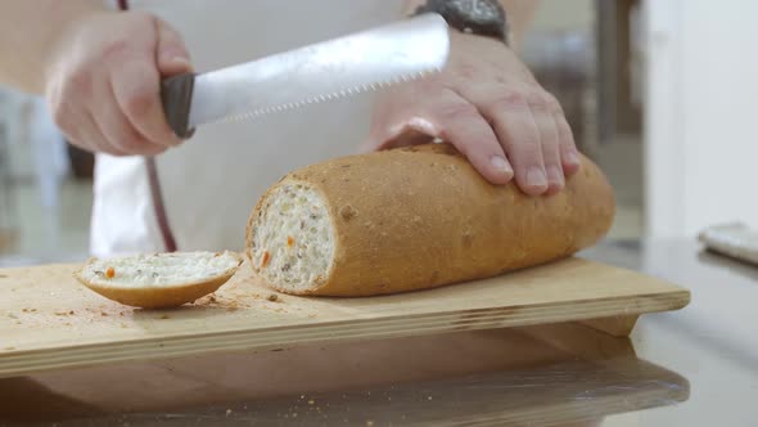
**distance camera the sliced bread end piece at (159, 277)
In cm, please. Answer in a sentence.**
The range from the camera to the sliced bread end piece at (159, 277) is 74.8 centimeters.

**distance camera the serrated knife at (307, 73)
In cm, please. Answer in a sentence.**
The range from the camera to the serrated knife at (307, 73) is 84.9 centimeters.

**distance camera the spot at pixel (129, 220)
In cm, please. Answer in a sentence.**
The range from the camera to the spot at pixel (129, 220) is 117.3 centimeters.

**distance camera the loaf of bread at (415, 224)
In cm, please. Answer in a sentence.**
The range from the camera to the loaf of bread at (415, 224) is 80.5 centimeters.

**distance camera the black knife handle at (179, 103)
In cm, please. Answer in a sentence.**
The range from the camera to the black knife handle at (179, 103) is 90.1 centimeters.

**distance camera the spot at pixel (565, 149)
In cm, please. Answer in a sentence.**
The range from the camera to the spot at pixel (565, 149) is 88.9 centimeters.

